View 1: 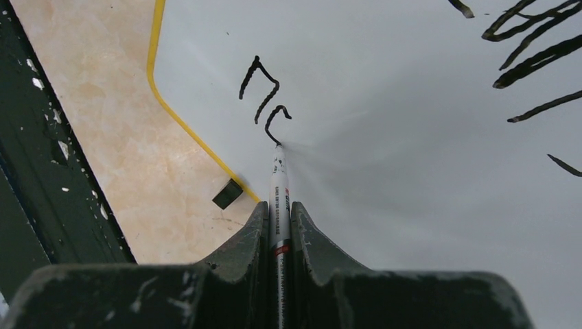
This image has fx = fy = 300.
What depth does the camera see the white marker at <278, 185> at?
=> 14.8cm
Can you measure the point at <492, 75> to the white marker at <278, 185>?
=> 10.0cm
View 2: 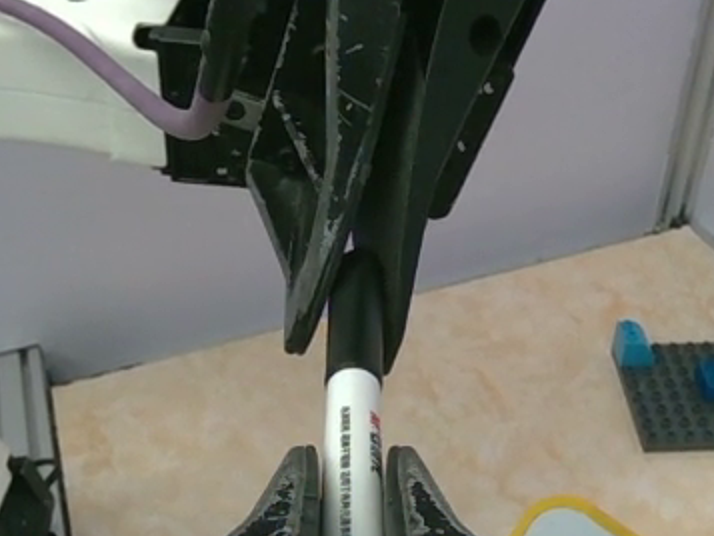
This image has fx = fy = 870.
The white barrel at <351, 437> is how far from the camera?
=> 13.9cm
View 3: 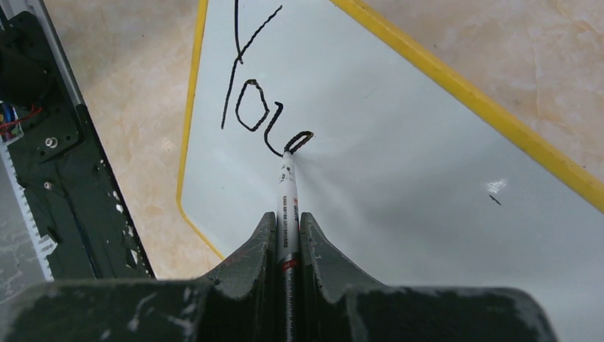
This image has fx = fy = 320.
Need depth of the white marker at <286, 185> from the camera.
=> 15.7cm
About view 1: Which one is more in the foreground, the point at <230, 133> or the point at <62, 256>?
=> The point at <230, 133>
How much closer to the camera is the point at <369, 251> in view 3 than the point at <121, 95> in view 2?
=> 11.8cm
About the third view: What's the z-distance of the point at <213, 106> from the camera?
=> 21.0cm
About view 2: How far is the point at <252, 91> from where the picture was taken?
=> 24.8cm
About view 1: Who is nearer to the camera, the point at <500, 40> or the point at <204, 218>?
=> The point at <500, 40>
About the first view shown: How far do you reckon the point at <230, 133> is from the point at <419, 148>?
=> 12.8cm
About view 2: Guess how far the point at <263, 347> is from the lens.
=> 84.2cm
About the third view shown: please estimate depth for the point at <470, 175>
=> 12.9cm
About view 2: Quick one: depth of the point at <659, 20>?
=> 88.4cm
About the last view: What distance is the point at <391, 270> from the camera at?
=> 18.7cm
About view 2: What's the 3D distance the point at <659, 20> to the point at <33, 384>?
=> 70.8cm
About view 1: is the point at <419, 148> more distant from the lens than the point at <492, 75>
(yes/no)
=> Yes
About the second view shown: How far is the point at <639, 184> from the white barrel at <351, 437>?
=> 93.2cm
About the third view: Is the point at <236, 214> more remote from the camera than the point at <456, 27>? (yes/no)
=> No
